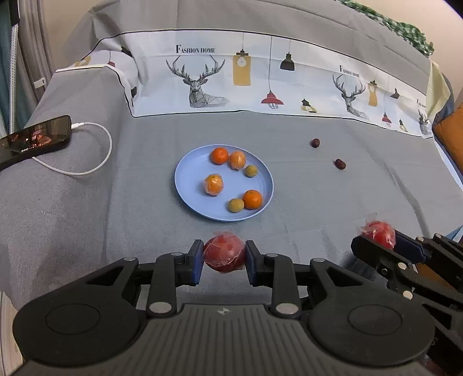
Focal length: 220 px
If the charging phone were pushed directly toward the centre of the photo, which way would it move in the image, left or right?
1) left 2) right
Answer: 2) right
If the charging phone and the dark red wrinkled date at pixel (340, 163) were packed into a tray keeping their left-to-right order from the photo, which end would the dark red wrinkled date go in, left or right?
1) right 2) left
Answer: 1) right
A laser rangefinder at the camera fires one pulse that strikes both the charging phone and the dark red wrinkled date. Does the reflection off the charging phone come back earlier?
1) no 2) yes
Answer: 2) yes
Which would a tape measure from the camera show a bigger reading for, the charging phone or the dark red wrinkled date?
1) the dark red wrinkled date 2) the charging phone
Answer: 1) the dark red wrinkled date
